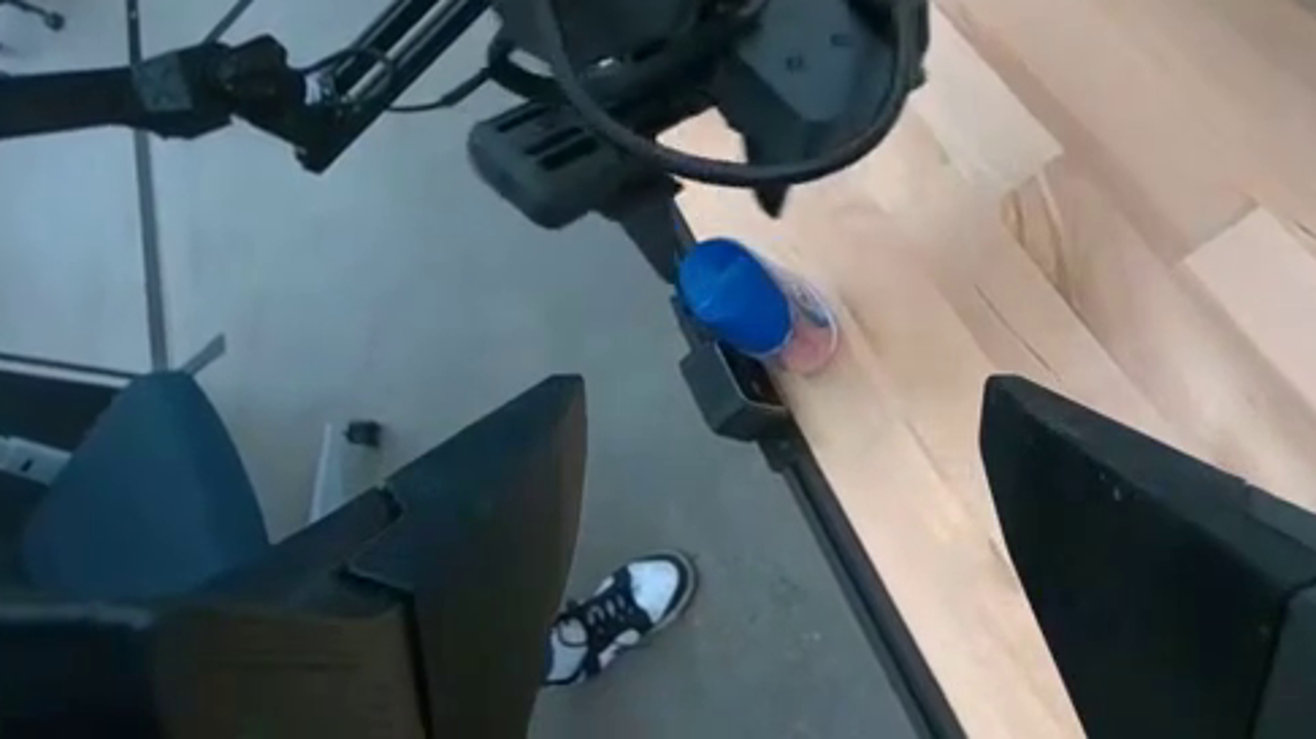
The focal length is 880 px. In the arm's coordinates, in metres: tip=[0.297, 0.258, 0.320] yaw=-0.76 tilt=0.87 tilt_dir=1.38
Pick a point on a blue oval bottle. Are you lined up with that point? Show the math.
Blue oval bottle: pixel (737, 296)
Spot straight below the gripper: (1152, 520)
Offset right in the picture ≈ -0.152 m
Offset up in the picture ≈ 0.101 m
Picture right, in the arm's axes = (cos(yaw), sin(yaw)) = (cos(-0.76), sin(-0.76)) = (0.725, -0.689)
Picture up, in the arm's axes = (-sin(yaw), cos(yaw)) = (0.689, 0.725)
Move = offset right × picture right + offset up × picture up = -0.152 × (0.725, -0.689) + 0.101 × (0.689, 0.725) = (-0.041, 0.178) m
Goal = tip + move = (0.297, 0.258) + (-0.041, 0.178) = (0.256, 0.436) m
Length of the move = √((-0.041)² + 0.178²) = 0.183 m
Lined up (within 0.02 m)? 0.183 ≥ 0.02, so no
